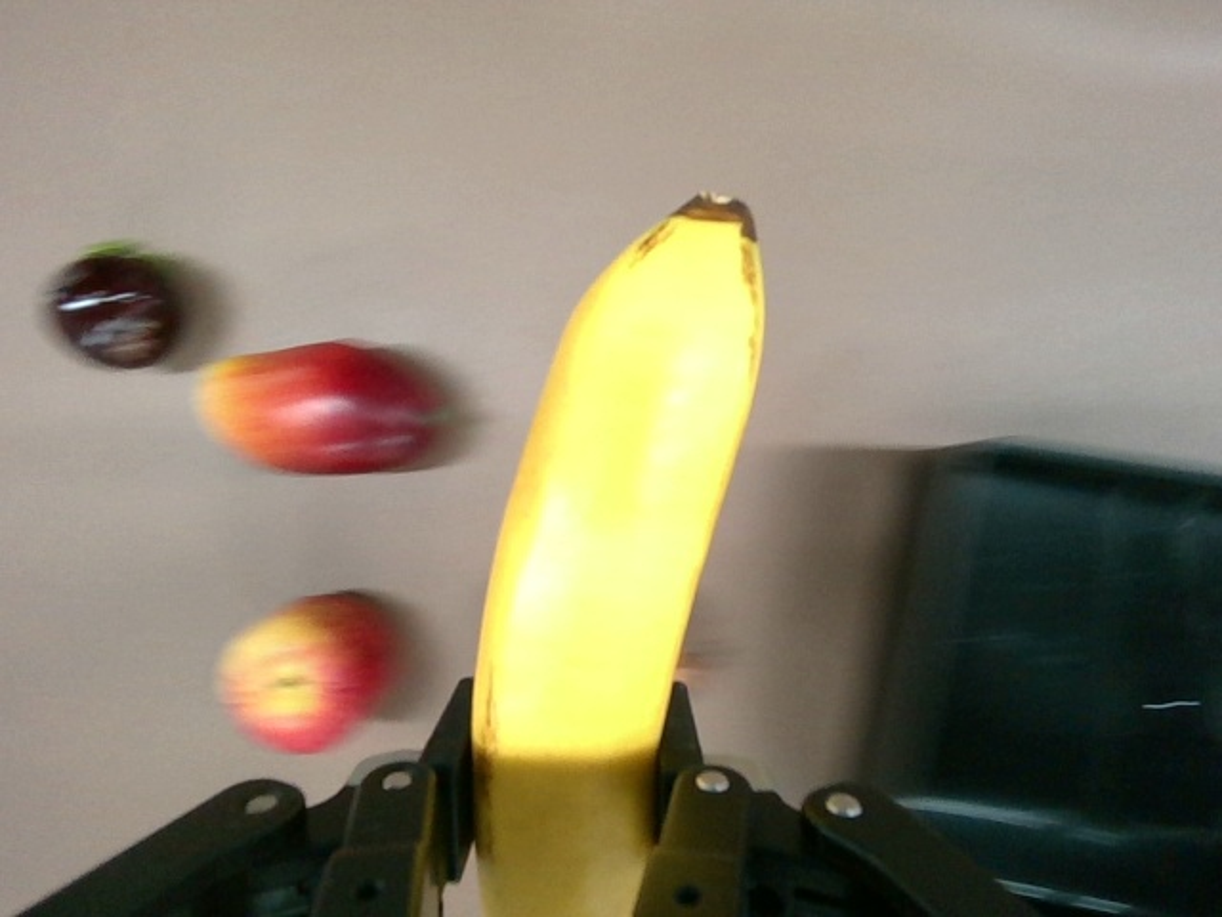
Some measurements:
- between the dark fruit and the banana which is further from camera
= dark fruit
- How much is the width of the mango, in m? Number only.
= 0.063
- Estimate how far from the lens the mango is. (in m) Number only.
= 0.340
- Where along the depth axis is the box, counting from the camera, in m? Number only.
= 0.367
